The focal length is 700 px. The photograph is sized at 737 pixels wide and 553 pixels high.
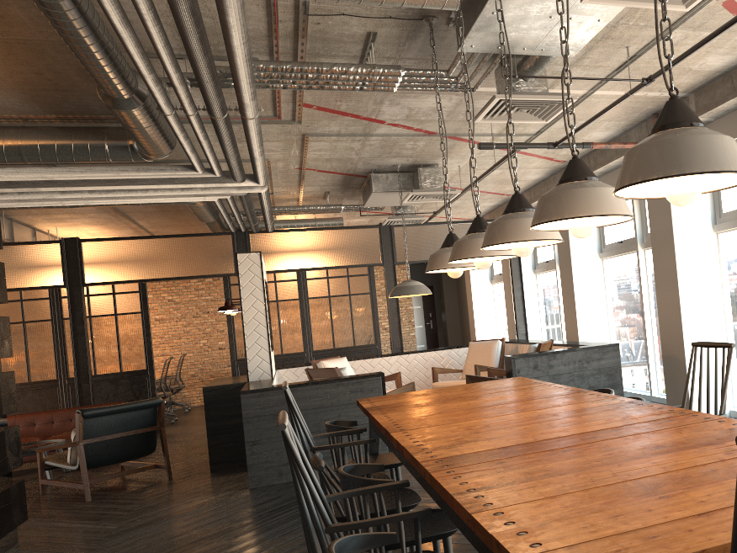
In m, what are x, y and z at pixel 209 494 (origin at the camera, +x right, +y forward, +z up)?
(-1.25, 6.39, -1.82)

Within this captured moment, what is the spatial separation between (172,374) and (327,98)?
10.3 m

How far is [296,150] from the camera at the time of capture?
765cm

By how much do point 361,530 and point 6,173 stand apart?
4.93 metres

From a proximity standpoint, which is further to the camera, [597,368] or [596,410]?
[597,368]

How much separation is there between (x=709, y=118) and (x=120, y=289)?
8686 mm

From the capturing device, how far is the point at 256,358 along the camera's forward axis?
7.59 m

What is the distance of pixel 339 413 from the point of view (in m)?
6.46

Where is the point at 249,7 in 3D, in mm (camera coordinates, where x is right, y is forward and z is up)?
(-621, 4296, 1491)

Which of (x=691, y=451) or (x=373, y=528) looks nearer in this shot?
(x=691, y=451)

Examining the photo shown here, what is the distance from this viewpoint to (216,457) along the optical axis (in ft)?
24.6

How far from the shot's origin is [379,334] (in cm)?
1179

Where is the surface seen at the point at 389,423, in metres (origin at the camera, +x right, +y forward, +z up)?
(0.10, 3.51, -0.72)

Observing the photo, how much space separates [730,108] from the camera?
5.63 m

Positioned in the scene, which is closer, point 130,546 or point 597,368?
point 130,546

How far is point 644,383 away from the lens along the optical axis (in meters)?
8.19

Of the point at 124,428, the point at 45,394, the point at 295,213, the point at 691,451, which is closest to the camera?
the point at 691,451

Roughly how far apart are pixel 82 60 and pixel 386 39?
5.45 ft

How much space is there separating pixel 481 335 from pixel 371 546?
503 inches

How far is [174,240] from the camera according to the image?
34.8 feet

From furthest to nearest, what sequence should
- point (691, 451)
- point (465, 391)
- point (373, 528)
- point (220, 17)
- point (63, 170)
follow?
1. point (63, 170)
2. point (465, 391)
3. point (220, 17)
4. point (373, 528)
5. point (691, 451)

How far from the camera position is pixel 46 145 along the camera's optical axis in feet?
20.4

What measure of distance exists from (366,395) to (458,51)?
3.31 metres
